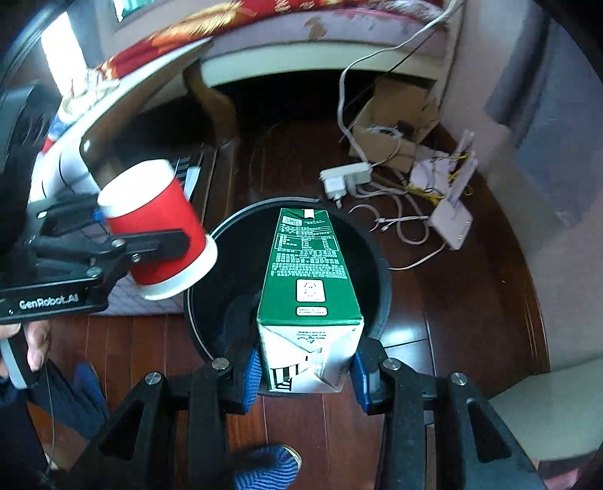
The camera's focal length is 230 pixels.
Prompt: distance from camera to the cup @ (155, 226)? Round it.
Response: Its depth is about 11 cm.

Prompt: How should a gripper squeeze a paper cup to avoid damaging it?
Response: Gently, without crushing it

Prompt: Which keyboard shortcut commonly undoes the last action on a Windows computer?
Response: Ctrl+Z

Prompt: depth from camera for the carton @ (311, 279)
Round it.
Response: Roughly 10 cm.

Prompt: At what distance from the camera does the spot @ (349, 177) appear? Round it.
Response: About 58 cm.

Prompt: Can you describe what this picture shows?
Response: Two grippers hold a red paper cup and a green and white carton over a black bucket on a dark wooden floor, with white cables and a cardboard box nearby.

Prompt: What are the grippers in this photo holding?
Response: A red cup and a green and white carton

